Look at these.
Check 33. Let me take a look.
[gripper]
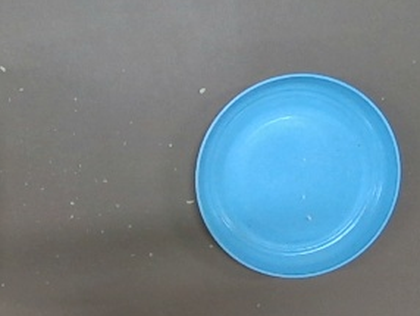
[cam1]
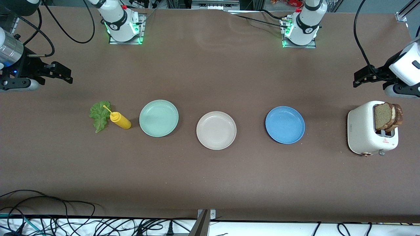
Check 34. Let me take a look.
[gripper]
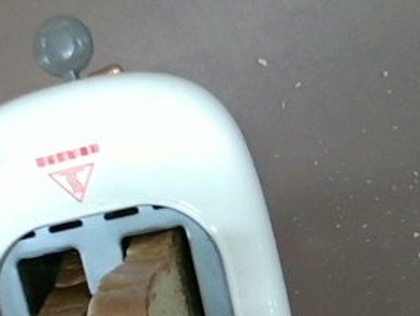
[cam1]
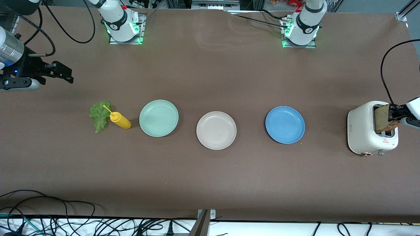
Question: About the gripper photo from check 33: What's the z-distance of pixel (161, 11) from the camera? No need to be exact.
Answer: I'd say 0.56 m.

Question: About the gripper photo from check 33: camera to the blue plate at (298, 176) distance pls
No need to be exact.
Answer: Close to 0.58 m.

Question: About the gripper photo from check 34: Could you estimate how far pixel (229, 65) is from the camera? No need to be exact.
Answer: 0.37 m, roughly.

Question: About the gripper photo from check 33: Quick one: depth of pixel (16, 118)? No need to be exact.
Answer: Close to 0.56 m.

